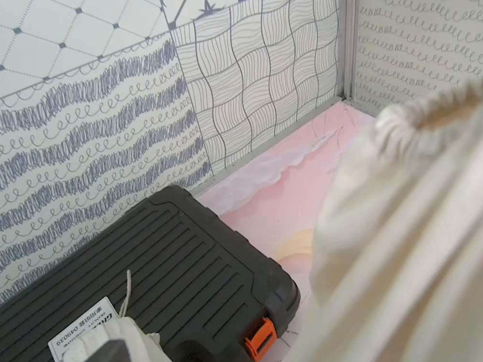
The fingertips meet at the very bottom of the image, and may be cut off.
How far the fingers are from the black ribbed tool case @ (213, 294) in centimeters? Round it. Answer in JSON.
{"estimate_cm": 30}

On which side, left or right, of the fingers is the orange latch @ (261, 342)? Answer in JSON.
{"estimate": "left"}

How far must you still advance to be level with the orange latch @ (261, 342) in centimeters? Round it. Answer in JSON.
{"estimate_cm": 18}

